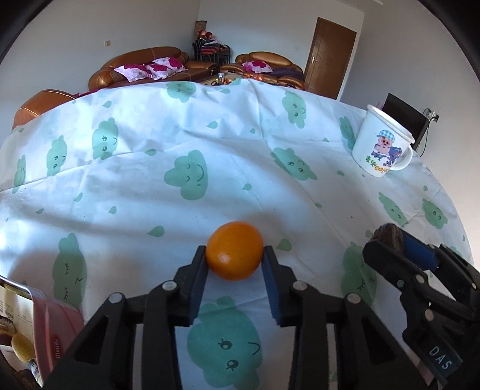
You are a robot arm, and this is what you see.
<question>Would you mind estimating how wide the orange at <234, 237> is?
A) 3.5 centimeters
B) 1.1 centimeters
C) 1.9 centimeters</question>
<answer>A</answer>
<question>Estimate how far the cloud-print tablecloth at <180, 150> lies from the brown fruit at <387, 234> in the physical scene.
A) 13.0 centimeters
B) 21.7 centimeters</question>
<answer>B</answer>
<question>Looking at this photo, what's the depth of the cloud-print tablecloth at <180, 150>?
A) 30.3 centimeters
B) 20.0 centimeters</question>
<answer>B</answer>
